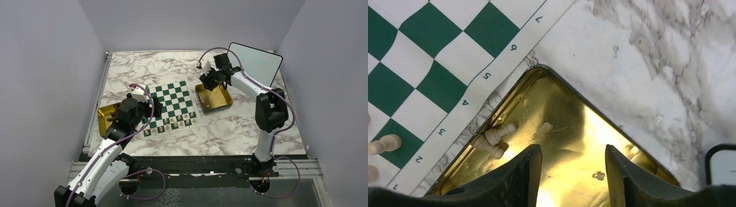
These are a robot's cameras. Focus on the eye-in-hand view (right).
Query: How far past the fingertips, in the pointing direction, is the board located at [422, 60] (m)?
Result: 0.090 metres
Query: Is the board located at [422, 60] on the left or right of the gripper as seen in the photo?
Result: Left
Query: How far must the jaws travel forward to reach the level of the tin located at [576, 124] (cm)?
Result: 5.9 centimetres
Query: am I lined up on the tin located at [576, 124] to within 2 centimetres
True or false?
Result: False
